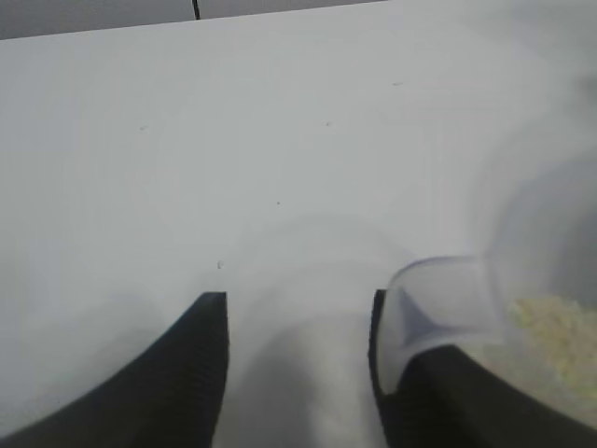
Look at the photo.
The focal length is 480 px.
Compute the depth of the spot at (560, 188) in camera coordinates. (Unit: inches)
around 8.4 in
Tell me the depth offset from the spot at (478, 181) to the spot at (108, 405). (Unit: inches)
around -5.7 in
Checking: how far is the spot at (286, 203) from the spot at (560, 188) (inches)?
around 4.7 in
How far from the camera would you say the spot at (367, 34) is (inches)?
around 12.6 in
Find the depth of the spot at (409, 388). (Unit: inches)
around 3.5 in
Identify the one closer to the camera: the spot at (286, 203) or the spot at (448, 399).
the spot at (448, 399)
